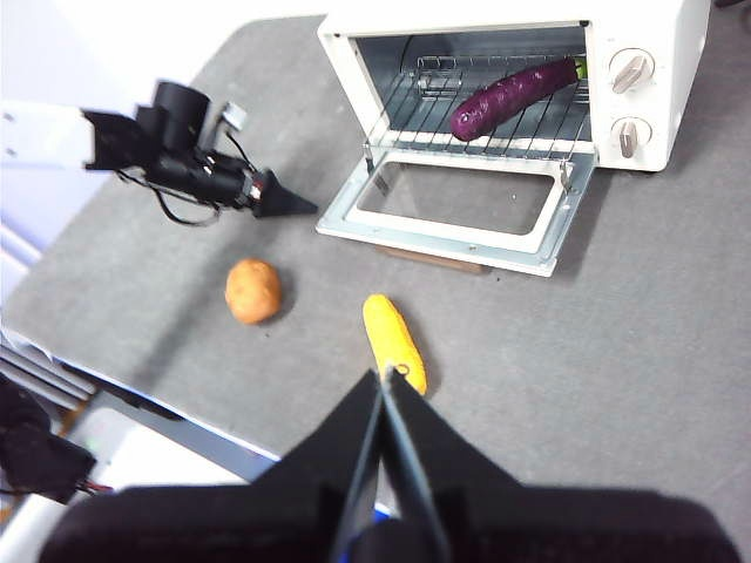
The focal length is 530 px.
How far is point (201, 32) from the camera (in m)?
1.246
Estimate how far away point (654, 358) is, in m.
0.467
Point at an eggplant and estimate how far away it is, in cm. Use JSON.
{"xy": [515, 96], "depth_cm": 55.2}
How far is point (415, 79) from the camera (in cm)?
72.2
